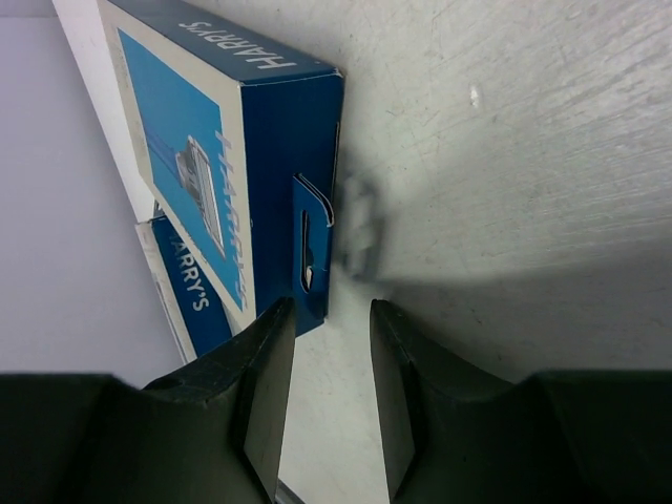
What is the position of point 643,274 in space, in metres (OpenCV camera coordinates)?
(0.057, 0.004, 0.075)

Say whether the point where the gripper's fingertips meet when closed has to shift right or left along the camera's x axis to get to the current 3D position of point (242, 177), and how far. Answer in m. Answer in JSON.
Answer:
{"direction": "left", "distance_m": 0.026}

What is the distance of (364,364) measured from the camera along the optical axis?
17.5 centimetres

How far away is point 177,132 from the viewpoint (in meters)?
0.178

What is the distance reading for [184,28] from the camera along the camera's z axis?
0.160 m

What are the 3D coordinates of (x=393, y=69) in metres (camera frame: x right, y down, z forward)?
(0.016, -0.048, 0.110)

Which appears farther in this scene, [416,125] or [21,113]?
[21,113]

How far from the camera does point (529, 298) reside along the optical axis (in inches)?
3.81

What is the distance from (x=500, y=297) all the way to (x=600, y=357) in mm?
25

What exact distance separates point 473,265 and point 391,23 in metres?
0.066

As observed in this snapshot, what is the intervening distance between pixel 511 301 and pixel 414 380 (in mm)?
40

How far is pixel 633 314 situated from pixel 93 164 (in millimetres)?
764

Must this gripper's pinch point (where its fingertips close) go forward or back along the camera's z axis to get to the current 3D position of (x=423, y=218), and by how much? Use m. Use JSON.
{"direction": "back", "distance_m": 0.031}

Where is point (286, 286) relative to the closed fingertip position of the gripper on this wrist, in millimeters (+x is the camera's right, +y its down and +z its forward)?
(-16, -5, 12)

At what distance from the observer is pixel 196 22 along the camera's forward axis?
0.170 m

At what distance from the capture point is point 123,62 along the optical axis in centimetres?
22.5

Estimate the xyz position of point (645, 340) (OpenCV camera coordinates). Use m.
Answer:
(0.060, 0.017, 0.078)

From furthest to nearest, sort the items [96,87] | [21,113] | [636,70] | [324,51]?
1. [21,113]
2. [96,87]
3. [324,51]
4. [636,70]

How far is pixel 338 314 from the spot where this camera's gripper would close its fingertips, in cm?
3.4

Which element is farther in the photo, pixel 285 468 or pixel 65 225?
pixel 65 225

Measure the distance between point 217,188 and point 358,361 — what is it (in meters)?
0.093

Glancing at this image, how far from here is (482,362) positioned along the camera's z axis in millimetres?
117

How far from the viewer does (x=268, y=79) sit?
11.3 cm

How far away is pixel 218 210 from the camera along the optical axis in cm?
16.3

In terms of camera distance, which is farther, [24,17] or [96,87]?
[24,17]

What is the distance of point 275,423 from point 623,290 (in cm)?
8.6

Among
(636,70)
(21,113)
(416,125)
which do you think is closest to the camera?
(636,70)
